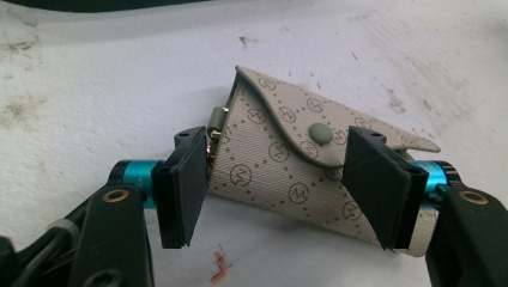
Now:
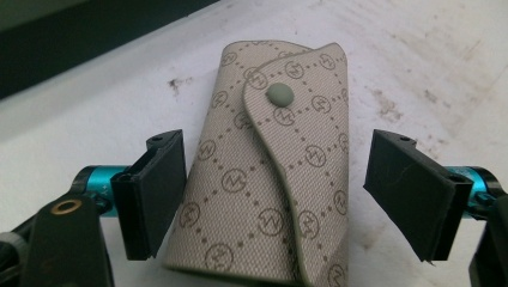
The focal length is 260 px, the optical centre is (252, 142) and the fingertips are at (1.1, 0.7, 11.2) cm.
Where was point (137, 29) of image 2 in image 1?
out of view
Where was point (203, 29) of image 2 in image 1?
[267, 9]
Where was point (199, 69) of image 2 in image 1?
[262, 36]
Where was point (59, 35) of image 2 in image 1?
out of view
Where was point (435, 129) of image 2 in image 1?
[427, 126]
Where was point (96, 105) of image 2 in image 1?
[183, 36]
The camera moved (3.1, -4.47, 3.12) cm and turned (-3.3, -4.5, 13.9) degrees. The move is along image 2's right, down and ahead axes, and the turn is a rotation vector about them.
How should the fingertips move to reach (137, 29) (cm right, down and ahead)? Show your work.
Same point in image 1: out of view, so can't triangulate
Depth by eye ≈ 14.5 cm
Right of the camera = (x - centre x) * depth / focal length = (137 - 252) * 14.5 / 260 = -6.4 cm
Down from the camera = (y - centre y) * depth / focal length = (29 - 142) * 14.5 / 260 = -6.3 cm
Offset = (right, down, depth) - fingertips = (-6.4, -6.3, 14.5) - (1.1, 0.7, 11.2) = (-7.5, -7.0, 3.3) cm
Would closing now pinch that exact spot? no
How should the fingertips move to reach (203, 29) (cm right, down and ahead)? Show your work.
Same point in image 1: (267, 9)
Lens distortion: small
With the camera's turn undone = (267, 9) rotated by (3.3, 4.5, -13.9) degrees = (253, -13)
Shift in x = 253 - 203 = 50 px
Pixels from centre = 253 - 252 = 1 px
Depth = (focal length * move right - pixels from centre * move ahead) / shift = (260 * 3.1 - 1 * 3.12) / 50 = (806 - 3.12) / 50 = 802.88 / 50 = 16.1 cm
Right of the camera = (x - centre x) * depth / focal length = (203 - 252) * 16.1 / 260 = -3.0 cm
Down from the camera = (y - centre y) * depth / focal length = (29 - 142) * 16.1 / 260 = -7.0 cm
Offset = (right, down, depth) - fingertips = (-3.0, -7.0, 16.1) - (1.1, 0.7, 11.2) = (-4.1, -7.7, 4.9) cm
Would closing now pinch that exact spot? no
